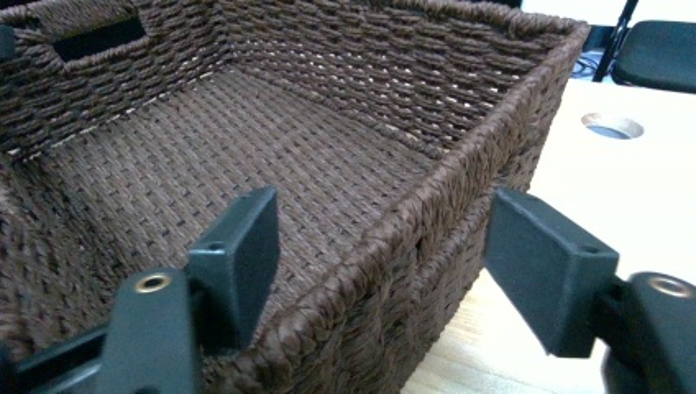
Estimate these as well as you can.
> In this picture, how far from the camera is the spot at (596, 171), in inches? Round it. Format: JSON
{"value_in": 11}
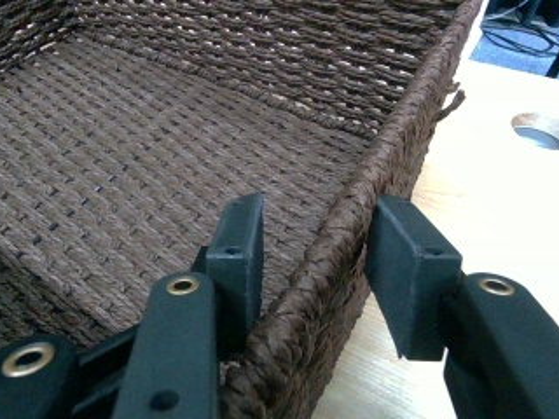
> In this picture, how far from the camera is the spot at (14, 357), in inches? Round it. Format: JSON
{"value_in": 2}
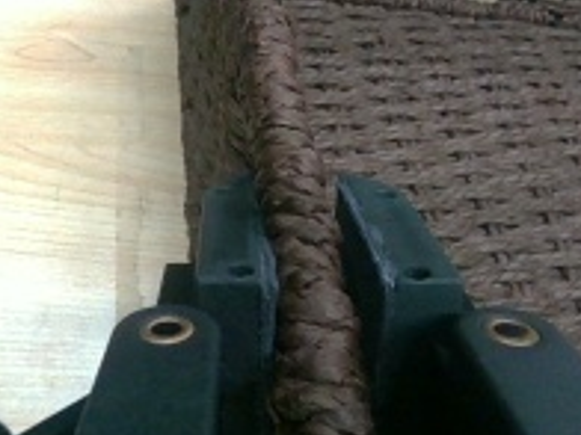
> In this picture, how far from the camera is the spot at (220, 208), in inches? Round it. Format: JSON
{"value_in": 4}
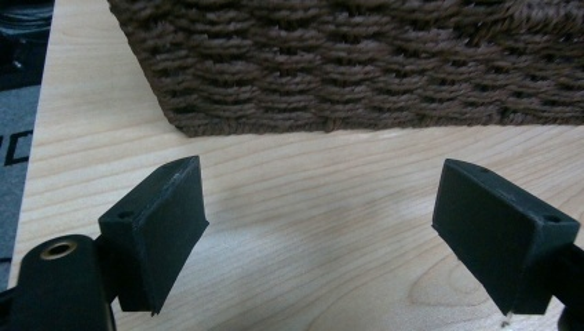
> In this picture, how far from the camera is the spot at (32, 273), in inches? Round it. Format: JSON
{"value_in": 2}
